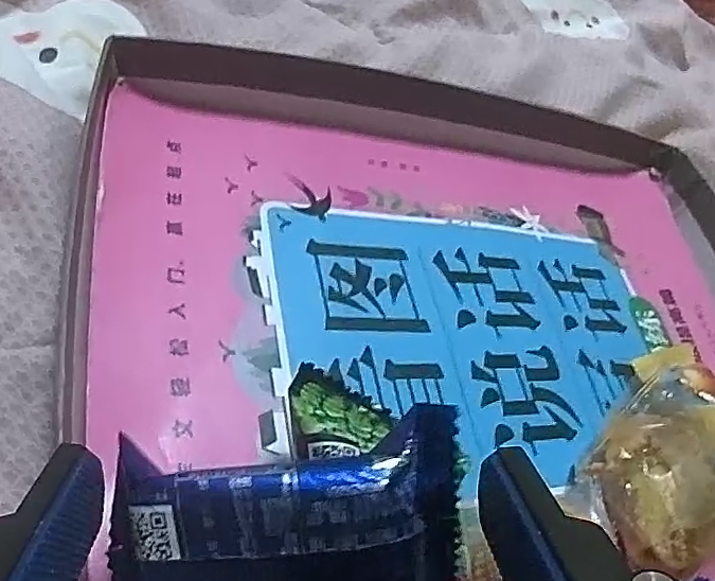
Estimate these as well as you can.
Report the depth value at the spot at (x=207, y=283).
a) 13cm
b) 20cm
b
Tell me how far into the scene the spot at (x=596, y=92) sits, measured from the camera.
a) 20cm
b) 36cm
b
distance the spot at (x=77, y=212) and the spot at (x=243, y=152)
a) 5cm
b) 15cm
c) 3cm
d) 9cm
d
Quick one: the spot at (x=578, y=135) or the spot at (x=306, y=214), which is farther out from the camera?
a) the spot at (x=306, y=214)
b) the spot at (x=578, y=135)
b
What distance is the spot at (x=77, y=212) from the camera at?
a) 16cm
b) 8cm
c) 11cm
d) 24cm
a
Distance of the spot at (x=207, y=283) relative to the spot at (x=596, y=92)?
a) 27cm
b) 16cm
a
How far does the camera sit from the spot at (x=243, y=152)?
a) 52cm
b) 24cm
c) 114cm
b
